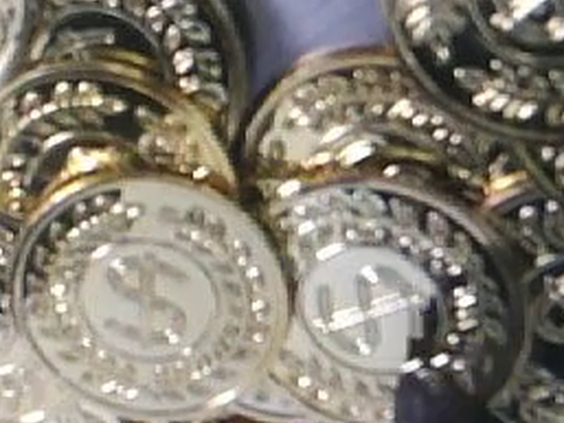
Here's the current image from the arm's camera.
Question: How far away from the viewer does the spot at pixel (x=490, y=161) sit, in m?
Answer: 0.119

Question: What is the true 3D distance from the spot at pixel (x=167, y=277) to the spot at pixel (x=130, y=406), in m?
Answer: 0.020

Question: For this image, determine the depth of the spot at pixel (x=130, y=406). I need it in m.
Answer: 0.136

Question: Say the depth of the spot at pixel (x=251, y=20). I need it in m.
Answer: 0.119

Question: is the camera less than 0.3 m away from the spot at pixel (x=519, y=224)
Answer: yep

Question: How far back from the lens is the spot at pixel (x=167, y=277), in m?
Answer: 0.127

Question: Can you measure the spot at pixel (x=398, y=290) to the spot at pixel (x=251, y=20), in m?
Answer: 0.034

